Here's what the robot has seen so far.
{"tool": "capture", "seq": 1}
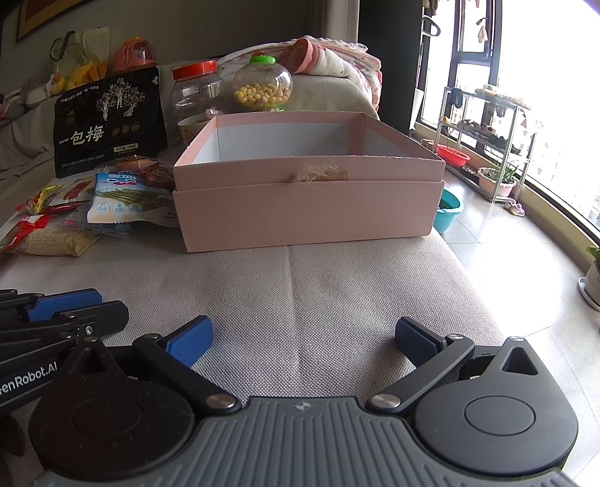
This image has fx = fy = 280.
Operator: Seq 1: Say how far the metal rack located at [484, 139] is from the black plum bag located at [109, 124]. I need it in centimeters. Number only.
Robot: 230.3
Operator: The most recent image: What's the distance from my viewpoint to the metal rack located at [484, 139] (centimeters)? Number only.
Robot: 171.0
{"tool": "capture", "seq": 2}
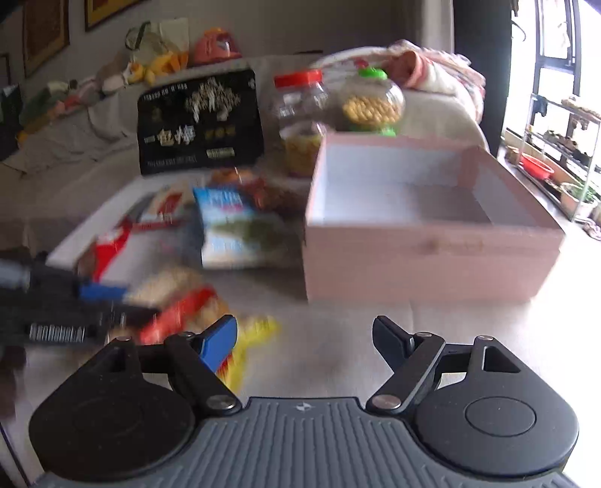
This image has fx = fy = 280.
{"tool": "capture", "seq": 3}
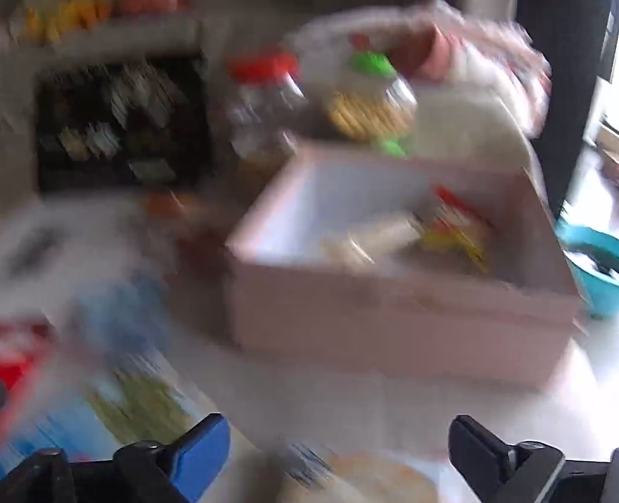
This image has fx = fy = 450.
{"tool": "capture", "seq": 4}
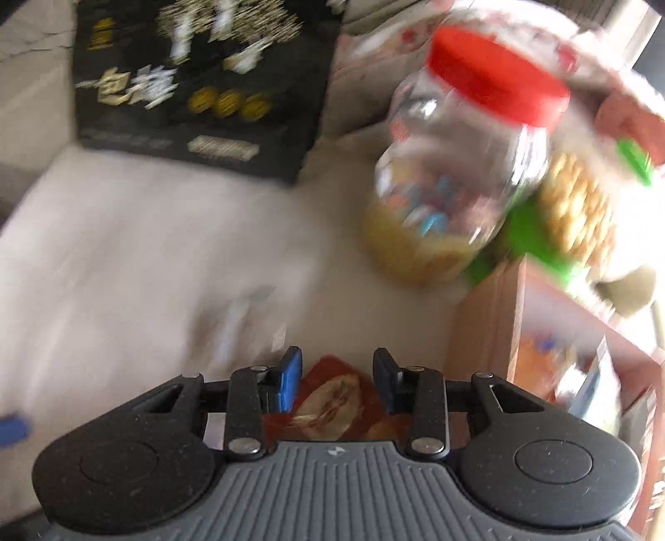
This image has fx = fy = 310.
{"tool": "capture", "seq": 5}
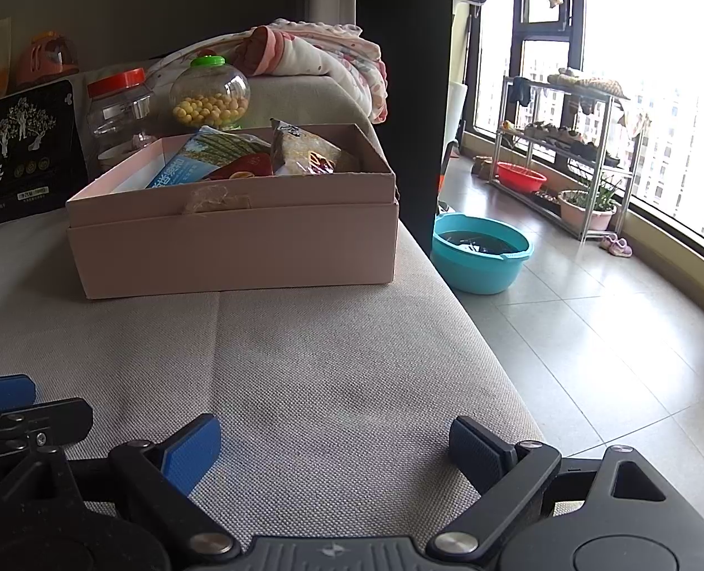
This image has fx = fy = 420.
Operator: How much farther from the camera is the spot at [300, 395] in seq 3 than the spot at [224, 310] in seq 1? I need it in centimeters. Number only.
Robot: 8.3
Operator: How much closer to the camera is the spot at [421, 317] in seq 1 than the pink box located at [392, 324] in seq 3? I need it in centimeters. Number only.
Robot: 8.2
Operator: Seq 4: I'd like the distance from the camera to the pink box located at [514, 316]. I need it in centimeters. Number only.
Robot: 12.5
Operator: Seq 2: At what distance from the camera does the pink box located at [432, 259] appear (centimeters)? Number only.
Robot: 17.1
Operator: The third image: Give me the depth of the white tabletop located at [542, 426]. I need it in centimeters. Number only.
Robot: 21.3
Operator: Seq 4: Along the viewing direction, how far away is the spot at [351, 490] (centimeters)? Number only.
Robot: 4.6
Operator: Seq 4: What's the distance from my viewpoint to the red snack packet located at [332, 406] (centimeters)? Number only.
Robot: 14.5
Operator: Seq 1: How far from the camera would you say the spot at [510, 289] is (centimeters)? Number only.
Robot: 98.7
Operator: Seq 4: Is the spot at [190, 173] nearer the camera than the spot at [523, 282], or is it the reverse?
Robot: spot at [523, 282]
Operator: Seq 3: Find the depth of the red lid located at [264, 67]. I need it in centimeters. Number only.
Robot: 38.3
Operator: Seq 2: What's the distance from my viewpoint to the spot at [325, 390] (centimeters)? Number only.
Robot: 15.0
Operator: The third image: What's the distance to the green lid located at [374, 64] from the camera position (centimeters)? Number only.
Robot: 38.5
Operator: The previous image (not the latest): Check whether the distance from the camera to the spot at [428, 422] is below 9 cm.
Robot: yes
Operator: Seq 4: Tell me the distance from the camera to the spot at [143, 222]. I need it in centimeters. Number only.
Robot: 18.2
